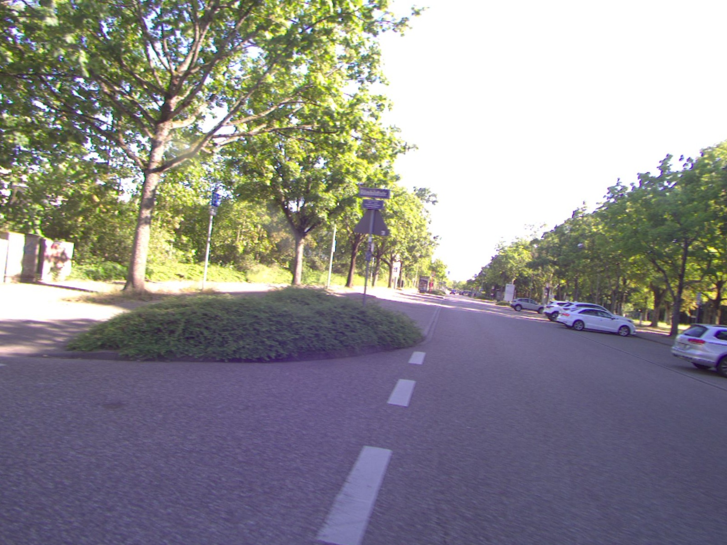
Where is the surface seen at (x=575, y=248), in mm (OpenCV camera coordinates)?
(22416, -2462, 47169)

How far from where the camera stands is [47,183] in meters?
12.4

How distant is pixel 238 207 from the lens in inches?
1037

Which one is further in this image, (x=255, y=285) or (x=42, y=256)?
(x=255, y=285)

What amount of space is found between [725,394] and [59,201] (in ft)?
63.1

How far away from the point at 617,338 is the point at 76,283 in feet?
81.8

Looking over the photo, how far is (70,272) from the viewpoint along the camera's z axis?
12194 millimetres

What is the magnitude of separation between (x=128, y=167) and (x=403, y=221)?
20.0 metres

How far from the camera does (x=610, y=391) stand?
826 centimetres

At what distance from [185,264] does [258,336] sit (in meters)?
11.5

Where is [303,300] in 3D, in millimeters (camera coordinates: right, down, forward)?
(-1254, 582, 9598)

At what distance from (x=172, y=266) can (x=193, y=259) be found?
3.54 metres

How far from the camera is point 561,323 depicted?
27.5 meters

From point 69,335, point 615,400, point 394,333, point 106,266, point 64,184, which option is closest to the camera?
point 69,335

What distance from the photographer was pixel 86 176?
473 inches

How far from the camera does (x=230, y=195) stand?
998 inches

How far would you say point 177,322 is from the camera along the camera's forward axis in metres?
6.96

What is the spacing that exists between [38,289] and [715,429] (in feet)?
43.6

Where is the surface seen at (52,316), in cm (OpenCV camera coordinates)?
(-542, 75, 811)

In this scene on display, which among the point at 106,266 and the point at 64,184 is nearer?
the point at 64,184

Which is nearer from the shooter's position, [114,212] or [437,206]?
[114,212]

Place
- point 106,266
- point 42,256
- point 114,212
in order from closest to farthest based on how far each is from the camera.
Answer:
point 42,256 → point 106,266 → point 114,212

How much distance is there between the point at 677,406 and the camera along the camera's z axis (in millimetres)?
7805
